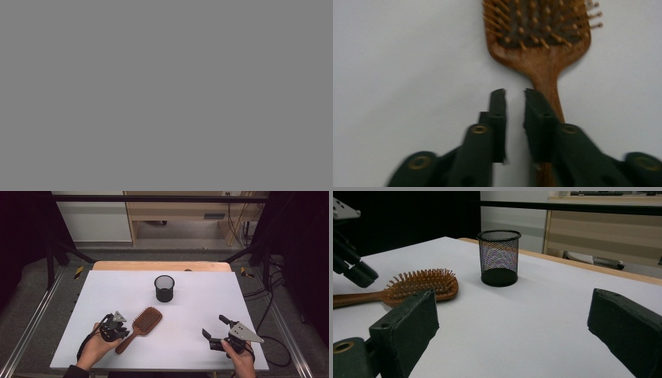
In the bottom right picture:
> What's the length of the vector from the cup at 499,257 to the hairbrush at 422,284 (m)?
roughly 0.155 m
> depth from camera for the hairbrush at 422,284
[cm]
The camera is 32.0 cm from the hairbrush at 422,284.
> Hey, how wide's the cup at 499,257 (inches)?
My estimate is 3.0 in.
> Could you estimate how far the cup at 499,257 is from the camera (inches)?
Roughly 12.6 in from the viewpoint.
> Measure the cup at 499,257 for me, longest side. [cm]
I'd guess 12.6 cm.
